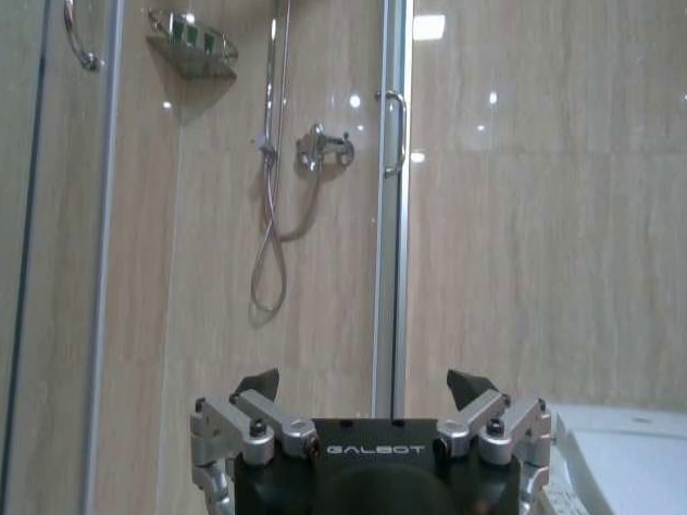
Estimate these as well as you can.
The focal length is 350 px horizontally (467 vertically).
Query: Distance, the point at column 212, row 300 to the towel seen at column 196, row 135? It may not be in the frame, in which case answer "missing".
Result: missing
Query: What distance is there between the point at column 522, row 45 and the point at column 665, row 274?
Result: 71.6 centimeters
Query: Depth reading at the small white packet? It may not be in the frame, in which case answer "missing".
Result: missing
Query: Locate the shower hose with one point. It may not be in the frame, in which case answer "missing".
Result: column 269, row 213
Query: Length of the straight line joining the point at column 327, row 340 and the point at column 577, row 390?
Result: 80.2 centimeters
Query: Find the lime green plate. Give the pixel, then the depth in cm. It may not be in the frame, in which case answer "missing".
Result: missing
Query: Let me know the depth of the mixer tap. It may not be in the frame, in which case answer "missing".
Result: 119.7 centimeters
